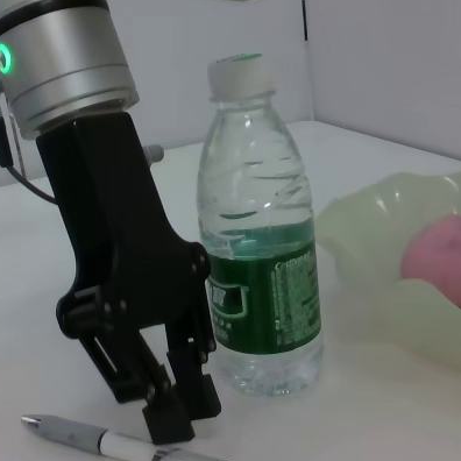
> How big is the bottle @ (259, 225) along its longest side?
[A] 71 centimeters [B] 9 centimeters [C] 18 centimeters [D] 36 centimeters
[C]
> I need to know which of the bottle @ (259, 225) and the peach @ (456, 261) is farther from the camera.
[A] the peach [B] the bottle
[A]
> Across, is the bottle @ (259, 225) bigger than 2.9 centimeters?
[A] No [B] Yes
[B]
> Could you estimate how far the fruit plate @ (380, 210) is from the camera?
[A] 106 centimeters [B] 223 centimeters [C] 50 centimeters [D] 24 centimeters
[C]
